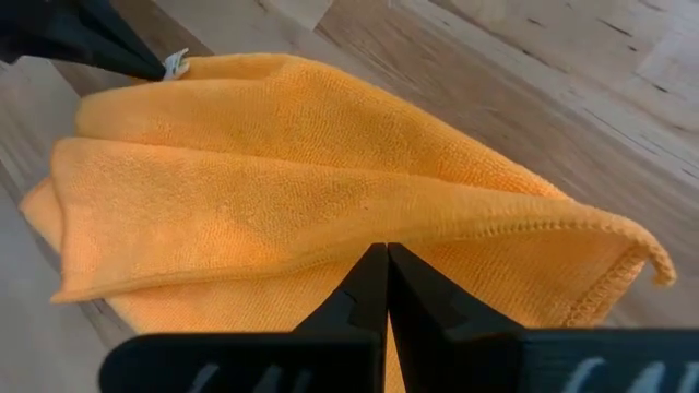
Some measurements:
[INFO] front-most of the orange cloth near (273, 174), the surface at (125, 88): the orange cloth near (273, 174)
[INFO] distance from camera to the surface at (70, 164): 21 centimetres
[INFO] depth at the surface at (202, 286): 19 centimetres
